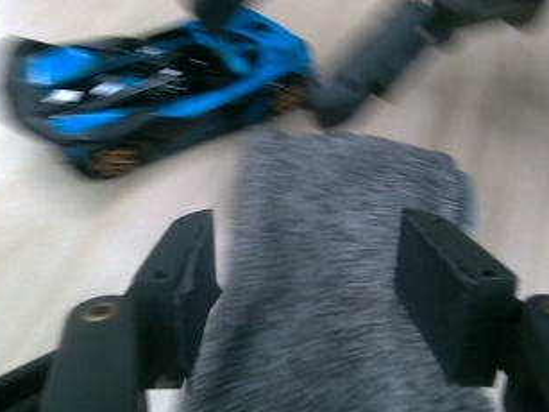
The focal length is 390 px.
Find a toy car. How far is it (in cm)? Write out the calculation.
Location: (124, 99)
Endpoints: (15, 115), (311, 74)
Size in the image = sqrt((311 - 15)**2 + (115 - 74)**2) = 299 px
Real size ~ 13.5 cm
Distance = focal length * real size / size in the image = 390 * 13.5 / 299 = 17.6 cm
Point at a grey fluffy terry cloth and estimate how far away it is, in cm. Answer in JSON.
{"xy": [315, 359], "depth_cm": 12.3}
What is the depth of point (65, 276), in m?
0.16
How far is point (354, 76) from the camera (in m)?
0.10
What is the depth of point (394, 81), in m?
0.11
